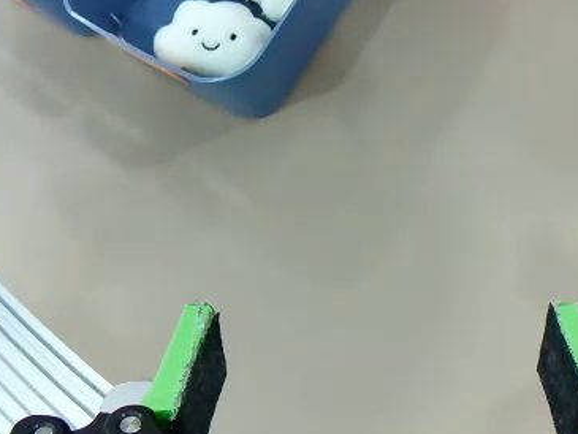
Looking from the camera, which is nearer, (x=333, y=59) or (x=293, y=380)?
(x=293, y=380)

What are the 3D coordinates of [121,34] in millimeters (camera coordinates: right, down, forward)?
(-160, -167, 506)

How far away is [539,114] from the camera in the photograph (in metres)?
0.417

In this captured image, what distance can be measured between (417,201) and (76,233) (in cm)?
29.2

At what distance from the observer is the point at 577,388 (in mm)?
105

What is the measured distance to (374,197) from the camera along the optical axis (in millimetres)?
435

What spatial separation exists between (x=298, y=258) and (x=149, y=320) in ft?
0.438

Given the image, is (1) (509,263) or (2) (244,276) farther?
(2) (244,276)

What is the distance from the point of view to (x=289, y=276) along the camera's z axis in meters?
0.438

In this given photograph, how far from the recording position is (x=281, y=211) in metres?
0.449

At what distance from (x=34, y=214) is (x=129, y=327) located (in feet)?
0.474

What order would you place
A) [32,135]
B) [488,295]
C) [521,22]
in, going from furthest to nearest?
[32,135] → [521,22] → [488,295]

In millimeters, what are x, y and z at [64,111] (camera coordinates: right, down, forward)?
(-216, -96, 515)

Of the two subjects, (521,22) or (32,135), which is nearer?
(521,22)

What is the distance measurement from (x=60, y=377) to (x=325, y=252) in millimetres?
393

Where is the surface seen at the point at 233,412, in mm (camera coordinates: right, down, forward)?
(-45, 151, 429)

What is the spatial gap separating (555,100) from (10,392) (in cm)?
68.2

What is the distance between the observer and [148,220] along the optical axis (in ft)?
1.553

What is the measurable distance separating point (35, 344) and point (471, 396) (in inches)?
19.97

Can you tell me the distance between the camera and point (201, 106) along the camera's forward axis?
0.482m

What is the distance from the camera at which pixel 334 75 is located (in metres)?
0.460

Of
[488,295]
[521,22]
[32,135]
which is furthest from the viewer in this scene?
[32,135]

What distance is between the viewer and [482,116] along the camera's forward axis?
1.401ft
